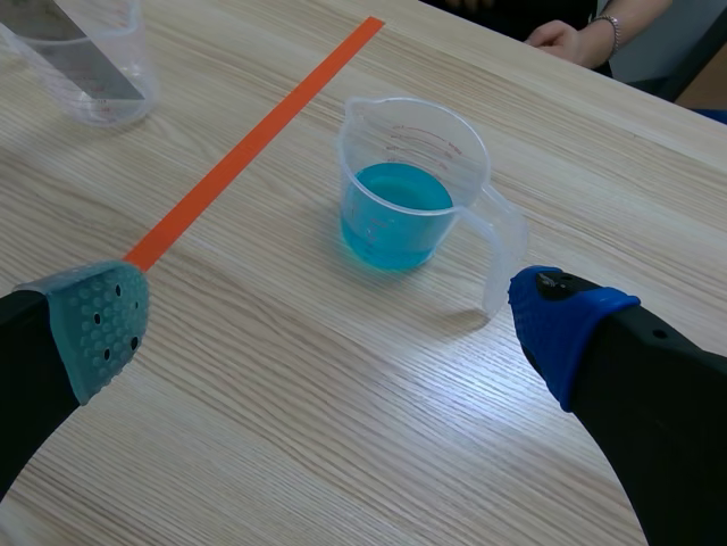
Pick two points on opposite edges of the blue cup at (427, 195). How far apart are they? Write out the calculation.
Real size ≈ 10.7 cm
Opposite edges: (397, 268), (461, 118)
Size in the image = √((461 - 397)² + (268 - 118)²) = 163 px
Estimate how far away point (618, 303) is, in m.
0.083
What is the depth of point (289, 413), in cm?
26.6
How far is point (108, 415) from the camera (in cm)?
25.4
